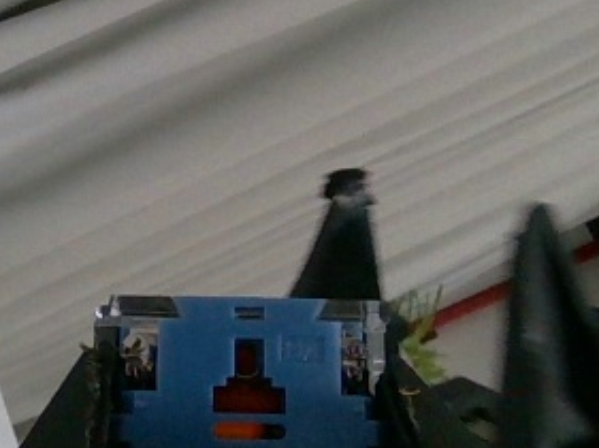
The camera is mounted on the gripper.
Of the surface at column 126, row 417 and the surface at column 455, row 99, the one farther from the camera is the surface at column 455, row 99.
Checking the surface at column 348, row 346 against the surface at column 90, row 182, the one with less depth is the surface at column 348, row 346.
The z-distance from the camera to the surface at column 88, row 33 is 28.0 inches.
The depth of the surface at column 444, row 48 is 41.3 inches.
The range from the camera to the surface at column 504, row 99 is 53.0 inches.
